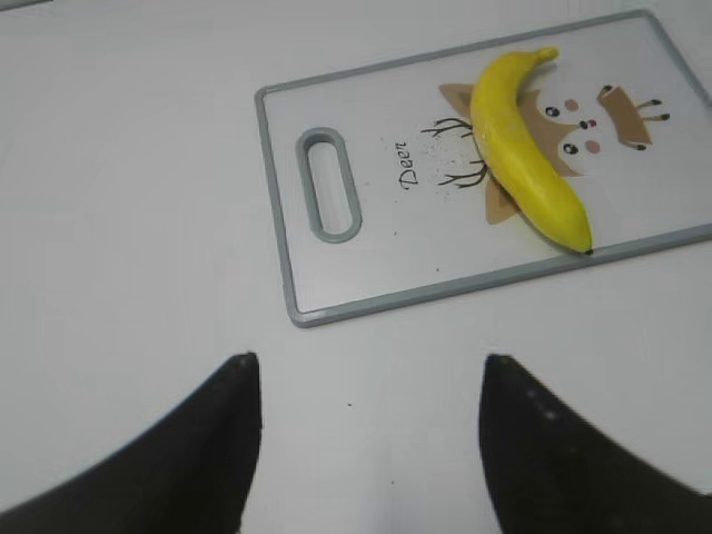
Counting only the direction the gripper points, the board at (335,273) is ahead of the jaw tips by 0.27 m.
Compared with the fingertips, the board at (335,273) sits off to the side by 0.02 m to the left.
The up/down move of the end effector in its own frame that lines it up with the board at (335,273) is 0.08 m down.
